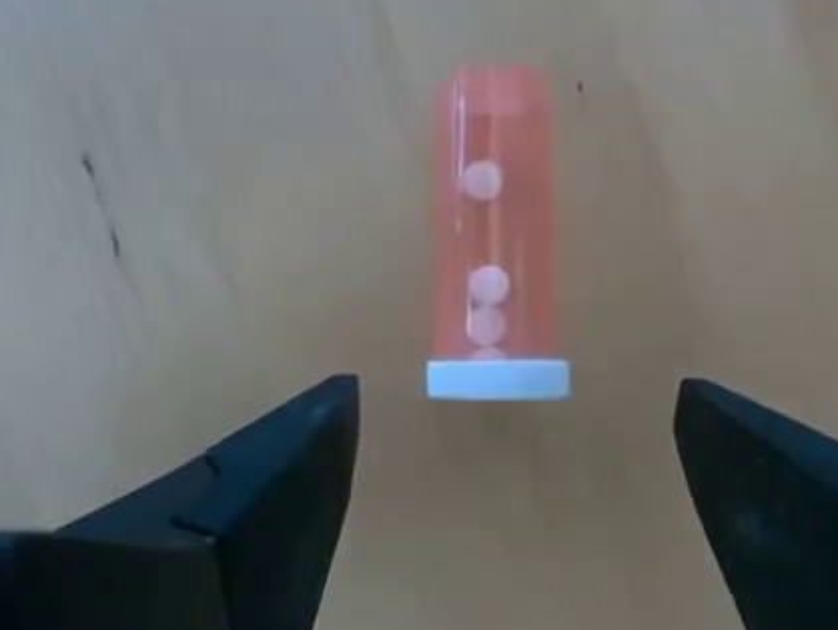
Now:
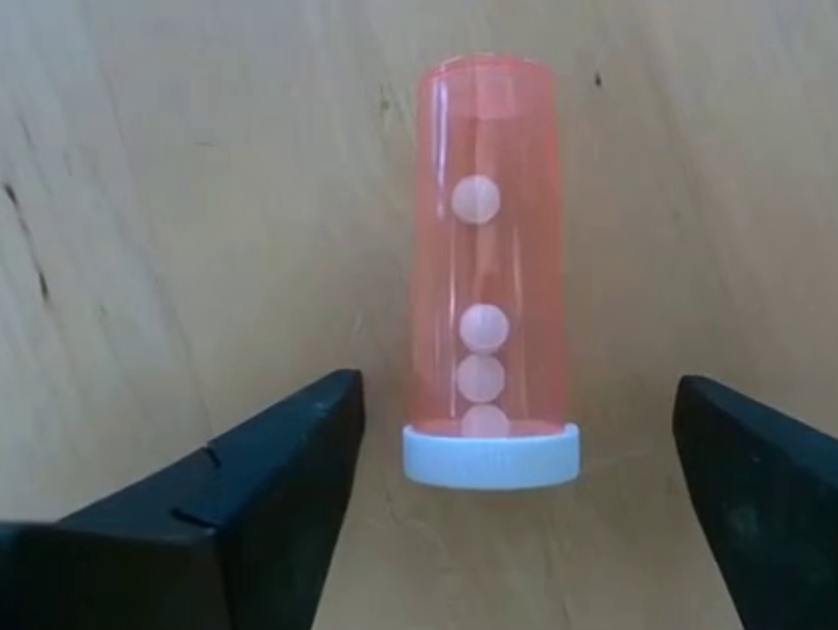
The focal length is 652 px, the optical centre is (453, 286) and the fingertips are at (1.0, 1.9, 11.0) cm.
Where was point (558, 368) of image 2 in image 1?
[550, 320]
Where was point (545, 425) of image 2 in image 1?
[540, 358]
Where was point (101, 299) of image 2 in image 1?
[166, 263]
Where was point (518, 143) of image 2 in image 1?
[519, 135]
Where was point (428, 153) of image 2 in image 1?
[447, 143]
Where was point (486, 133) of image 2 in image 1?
[494, 127]
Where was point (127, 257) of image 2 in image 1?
[187, 226]
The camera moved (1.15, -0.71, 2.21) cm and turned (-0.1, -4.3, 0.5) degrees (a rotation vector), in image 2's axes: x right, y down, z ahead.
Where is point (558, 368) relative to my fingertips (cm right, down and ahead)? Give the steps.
Same point in image 1: (550, 320)
Lens distortion: small
With the camera's turn undone = (550, 320) rotated by (0.1, 4.3, -0.5) degrees = (601, 318)
Parallax in y = 318 - 368 = -50 px
Pixels from centre = 318 - 286 = 32 px
Depth = (focal length · move down - pixels from centre · move ahead) / parallax = (652 · (-0.71) - 32 · 2.21) / (-50) = (-462.92 - 70.72) / (-50) = -533.64 / (-50) = 10.7 cm
Right of the camera = (x - centre x) · depth / focal length = (558 - 453) · 10.7 / 652 = 1.7 cm
Down from the camera = (y - centre y) · depth / focal length = (368 - 286) · 10.7 / 652 = 1.3 cm
Offset = (right, down, depth) - fingertips = (1.7, 1.3, 10.7) - (1.0, 1.9, 11.0) = (0.7, -0.6, -0.3) cm
Between the fingers? yes
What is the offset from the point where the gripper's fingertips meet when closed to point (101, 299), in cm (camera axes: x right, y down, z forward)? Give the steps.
Same point in image 1: (166, 263)
Lens distortion: small
With the camera's turn undone = (166, 263) rotated by (0.1, 4.3, -0.5) degrees = (222, 265)
Parallax in x = 222 - 101 = 121 px
Pixels from centre = 222 - 453 = -231 px
Depth = (focal length · move right - pixels from centre · move ahead) / parallax = (652 · 1.15 - (-231) · 2.21) / 121 = (749.8 - (-510.51)) / 121 = 1260.31 / 121 = 10.4 cm
Right of the camera = (x - centre x) · depth / focal length = (101 - 453) · 10.4 / 652 = -5.6 cm
Down from the camera = (y - centre y) · depth / focal length = (299 - 286) · 10.4 / 652 = 0.2 cm
Offset = (right, down, depth) - fingertips = (-5.6, 0.2, 10.4) - (1.0, 1.9, 11.0) = (-6.6, -1.7, -0.6) cm
Between the fingers? no
